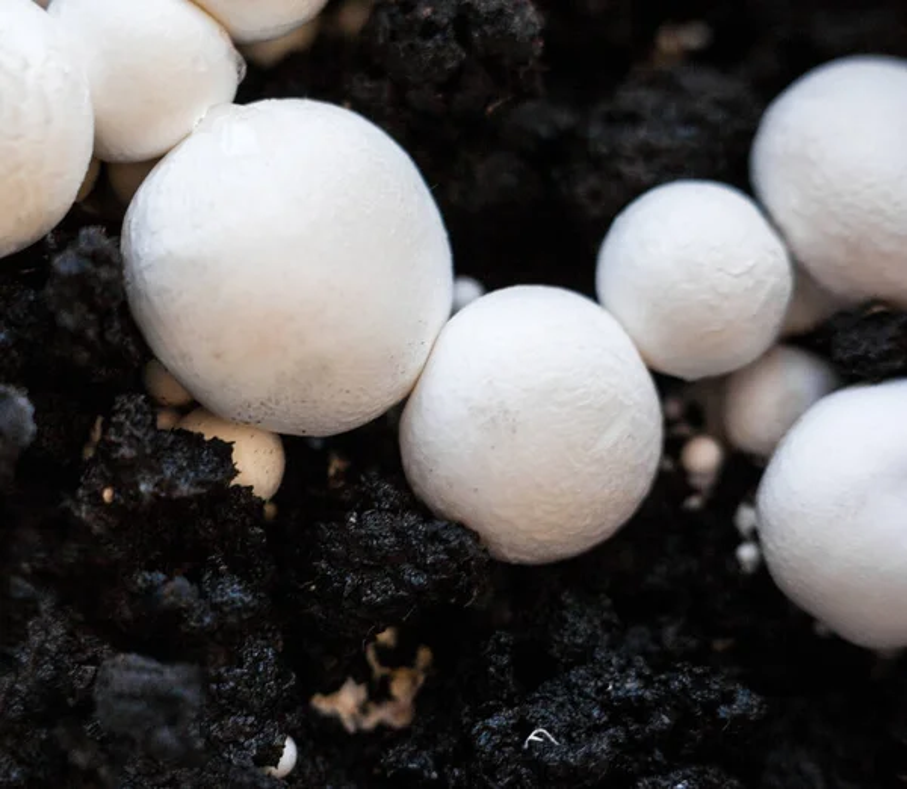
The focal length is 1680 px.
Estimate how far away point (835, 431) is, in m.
0.200
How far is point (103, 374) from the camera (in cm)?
18.8
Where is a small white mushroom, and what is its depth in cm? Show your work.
Pixel: (289, 266)
Endpoints: (204, 121), (377, 414)
Apparent size = √((377 − 204)² + (414 − 121)²) = 340 px
Real size ≈ 3.8 cm
Distance = focal length × real size ÷ apparent size = 1680 × 3.8 ÷ 340 = 18.8 cm
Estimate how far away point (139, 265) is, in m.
0.187
